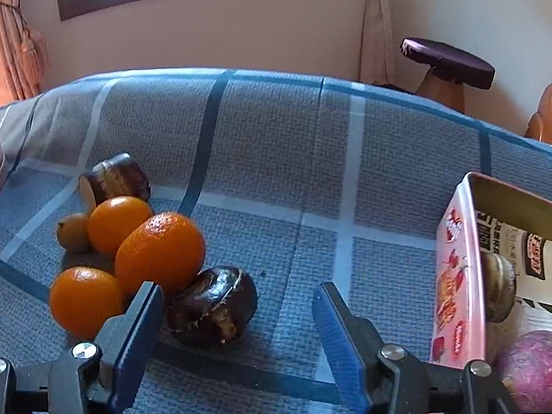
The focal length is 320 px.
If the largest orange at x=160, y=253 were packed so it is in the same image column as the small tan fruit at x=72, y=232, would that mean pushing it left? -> Yes
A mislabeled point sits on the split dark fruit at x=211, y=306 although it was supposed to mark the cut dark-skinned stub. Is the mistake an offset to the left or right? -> Right
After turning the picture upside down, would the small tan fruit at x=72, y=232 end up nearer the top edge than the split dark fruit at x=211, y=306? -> No
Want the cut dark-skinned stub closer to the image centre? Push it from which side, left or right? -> Left
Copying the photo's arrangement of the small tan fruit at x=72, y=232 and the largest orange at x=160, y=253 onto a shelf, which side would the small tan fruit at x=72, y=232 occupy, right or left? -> Left
